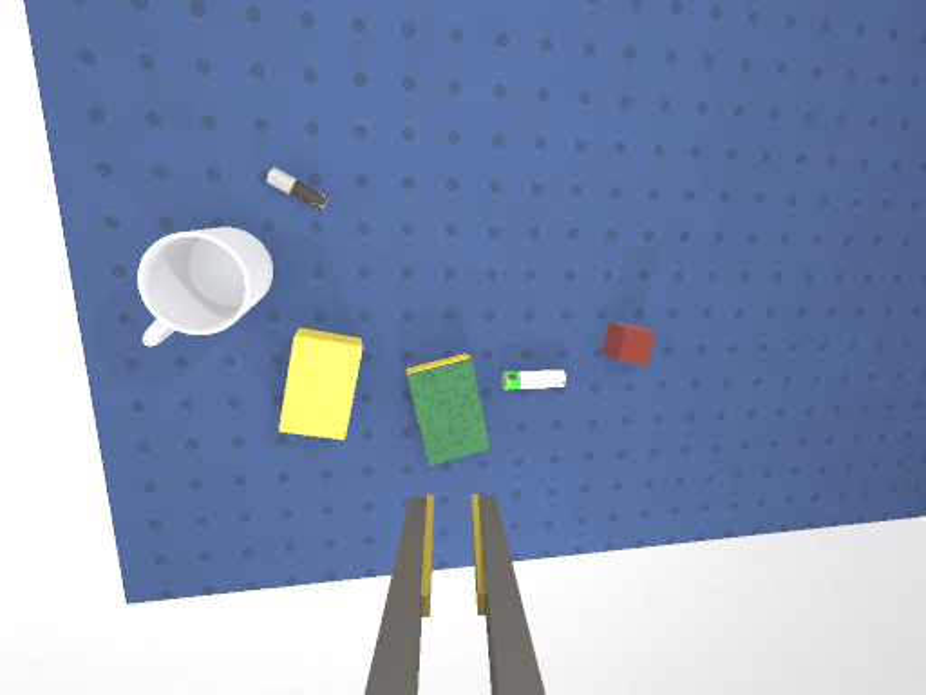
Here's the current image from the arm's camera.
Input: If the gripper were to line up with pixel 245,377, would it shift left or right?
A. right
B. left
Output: B
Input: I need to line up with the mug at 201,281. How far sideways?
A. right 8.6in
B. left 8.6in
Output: B
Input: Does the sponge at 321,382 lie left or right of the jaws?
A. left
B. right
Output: A
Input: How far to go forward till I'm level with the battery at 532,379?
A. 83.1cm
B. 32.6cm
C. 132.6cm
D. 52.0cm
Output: B
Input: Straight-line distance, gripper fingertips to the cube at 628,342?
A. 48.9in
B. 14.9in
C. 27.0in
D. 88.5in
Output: B
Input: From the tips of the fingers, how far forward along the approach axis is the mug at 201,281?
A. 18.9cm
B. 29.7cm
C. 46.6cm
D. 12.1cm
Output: B
